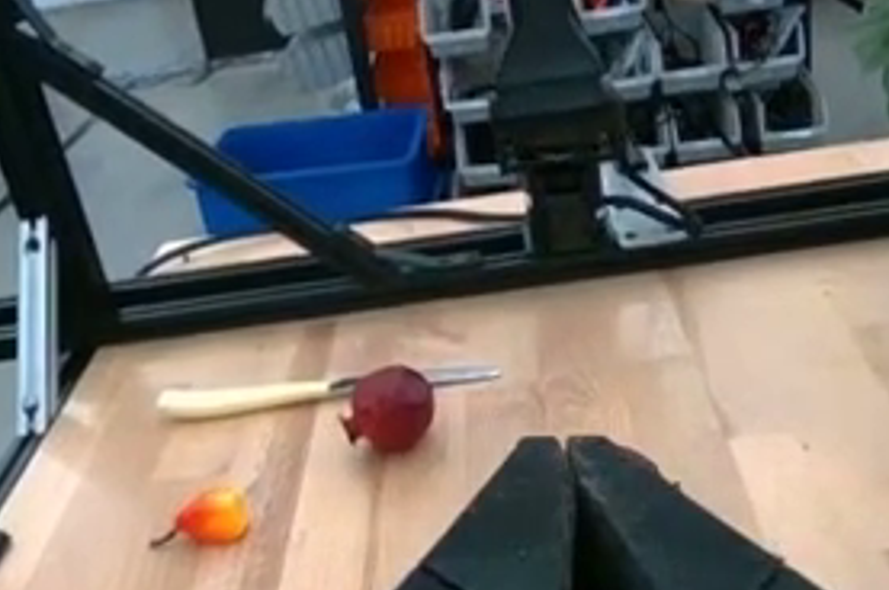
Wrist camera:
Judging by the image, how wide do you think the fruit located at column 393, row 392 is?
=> around 4.7 cm
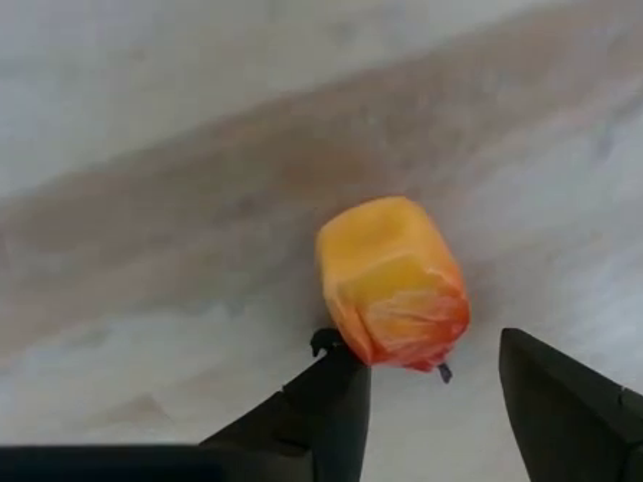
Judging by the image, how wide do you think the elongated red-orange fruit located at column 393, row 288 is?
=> around 2.3 cm
